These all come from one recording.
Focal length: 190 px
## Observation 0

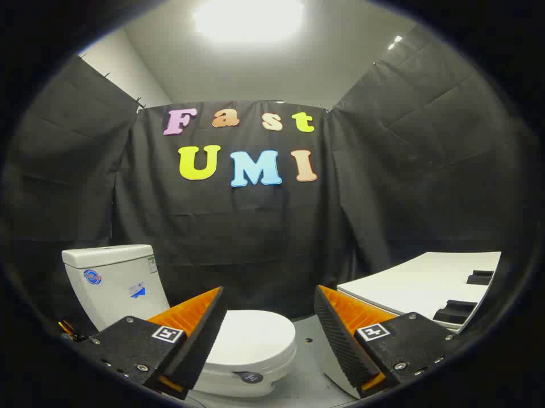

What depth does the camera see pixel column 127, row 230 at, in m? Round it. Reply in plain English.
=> The depth of pixel column 127, row 230 is 1.0 metres.
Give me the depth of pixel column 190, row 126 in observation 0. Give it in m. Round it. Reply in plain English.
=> Pixel column 190, row 126 in observation 0 sits 1.4 metres from the camera.
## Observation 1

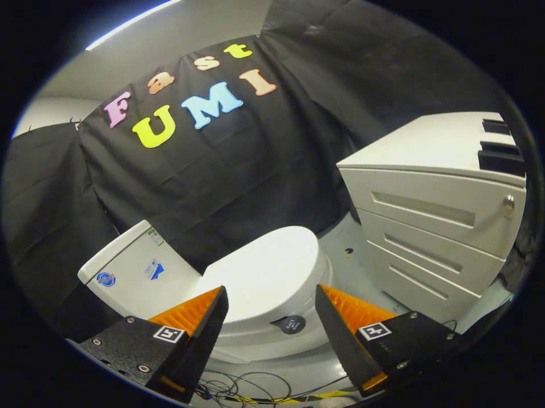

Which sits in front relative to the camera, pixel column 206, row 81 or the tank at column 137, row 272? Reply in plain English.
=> Out of pixel column 206, row 81 and the tank at column 137, row 272, closest to the camera is the tank at column 137, row 272.
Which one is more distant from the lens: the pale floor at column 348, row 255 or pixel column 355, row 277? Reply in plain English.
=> Of the pale floor at column 348, row 255 and pixel column 355, row 277, the one with the larger depth is the pale floor at column 348, row 255.
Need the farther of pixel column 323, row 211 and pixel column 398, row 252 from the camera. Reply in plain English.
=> Measured from the camera, the farther of pixel column 323, row 211 and pixel column 398, row 252 is pixel column 323, row 211.
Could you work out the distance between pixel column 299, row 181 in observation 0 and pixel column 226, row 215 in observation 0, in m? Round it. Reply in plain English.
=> Pixel column 299, row 181 in observation 0 and pixel column 226, row 215 in observation 0 are 0.6 metres apart.
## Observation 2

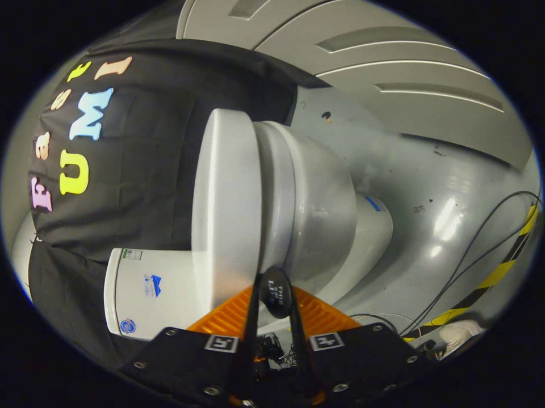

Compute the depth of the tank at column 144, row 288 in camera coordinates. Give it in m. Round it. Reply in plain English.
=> The camera sees the tank at column 144, row 288 at a depth of 0.4 metres.
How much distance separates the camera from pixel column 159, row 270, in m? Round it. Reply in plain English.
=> The distance between the lens and pixel column 159, row 270 is 0.4 metres.
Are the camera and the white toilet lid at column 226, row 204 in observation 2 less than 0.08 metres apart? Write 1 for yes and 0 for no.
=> 0
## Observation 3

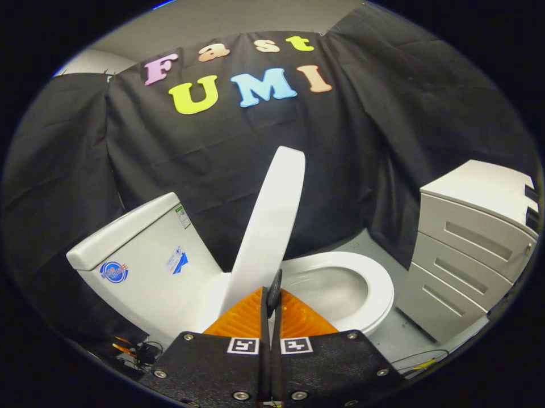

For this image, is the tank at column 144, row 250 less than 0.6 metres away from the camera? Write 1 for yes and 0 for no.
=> 1
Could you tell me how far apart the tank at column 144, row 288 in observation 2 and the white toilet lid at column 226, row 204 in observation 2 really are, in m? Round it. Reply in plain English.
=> The 3D distance between the tank at column 144, row 288 in observation 2 and the white toilet lid at column 226, row 204 in observation 2 comes to 0.5 metres.
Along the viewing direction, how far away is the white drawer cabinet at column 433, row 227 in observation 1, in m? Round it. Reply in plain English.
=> The white drawer cabinet at column 433, row 227 in observation 1 lies at roughly 0.2 metres from the camera.
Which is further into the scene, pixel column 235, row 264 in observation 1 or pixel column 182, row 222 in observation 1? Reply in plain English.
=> For pixel column 235, row 264 in observation 1 versus pixel column 182, row 222 in observation 1, the deeper object is pixel column 182, row 222 in observation 1.
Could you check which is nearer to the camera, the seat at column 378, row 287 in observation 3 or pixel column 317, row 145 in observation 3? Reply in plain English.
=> In the depth comparison of the seat at column 378, row 287 in observation 3 and pixel column 317, row 145 in observation 3, the closer one is the seat at column 378, row 287 in observation 3.
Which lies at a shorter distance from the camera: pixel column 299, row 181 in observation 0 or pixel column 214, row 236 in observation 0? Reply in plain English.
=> Measured from the camera, the closer of pixel column 299, row 181 in observation 0 and pixel column 214, row 236 in observation 0 is pixel column 214, row 236 in observation 0.
